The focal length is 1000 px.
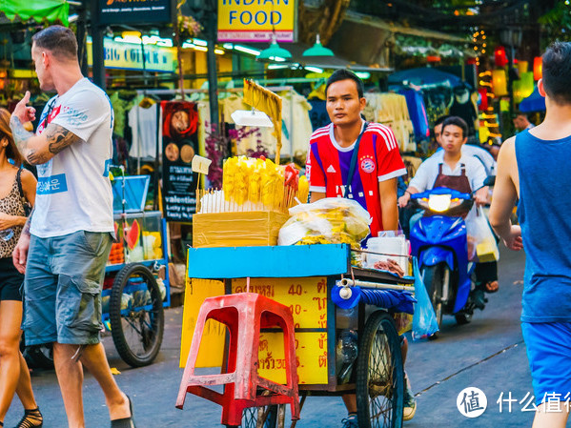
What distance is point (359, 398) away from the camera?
16.4 ft

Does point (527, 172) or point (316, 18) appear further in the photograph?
point (316, 18)

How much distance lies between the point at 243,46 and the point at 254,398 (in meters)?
11.3

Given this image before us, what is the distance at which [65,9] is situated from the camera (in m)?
8.87

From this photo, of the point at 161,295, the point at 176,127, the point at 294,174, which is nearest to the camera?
the point at 294,174

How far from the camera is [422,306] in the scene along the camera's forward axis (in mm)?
5987

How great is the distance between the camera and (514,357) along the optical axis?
27.1ft

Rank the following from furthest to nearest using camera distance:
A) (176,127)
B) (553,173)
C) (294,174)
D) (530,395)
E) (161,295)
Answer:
1. (176,127)
2. (161,295)
3. (530,395)
4. (294,174)
5. (553,173)

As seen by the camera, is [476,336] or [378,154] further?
[476,336]

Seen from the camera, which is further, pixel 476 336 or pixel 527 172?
pixel 476 336

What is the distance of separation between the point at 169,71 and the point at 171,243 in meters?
3.68

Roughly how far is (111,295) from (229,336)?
9.87ft

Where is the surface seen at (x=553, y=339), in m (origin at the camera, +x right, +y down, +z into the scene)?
(1.02, 0.48, 3.77)

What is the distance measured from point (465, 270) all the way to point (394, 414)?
13.5 ft

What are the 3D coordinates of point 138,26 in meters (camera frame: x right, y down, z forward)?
(-1.58, -2.02, 10.75)

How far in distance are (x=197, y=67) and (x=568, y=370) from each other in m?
13.6

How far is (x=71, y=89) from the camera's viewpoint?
5413 mm

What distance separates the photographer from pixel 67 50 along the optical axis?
5.44m

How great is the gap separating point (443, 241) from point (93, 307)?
474 centimetres

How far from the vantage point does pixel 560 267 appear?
380 cm

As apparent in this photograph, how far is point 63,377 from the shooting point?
5249 millimetres

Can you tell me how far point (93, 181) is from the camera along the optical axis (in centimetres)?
538

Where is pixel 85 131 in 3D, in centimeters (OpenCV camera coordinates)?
(-106, -44, 531)
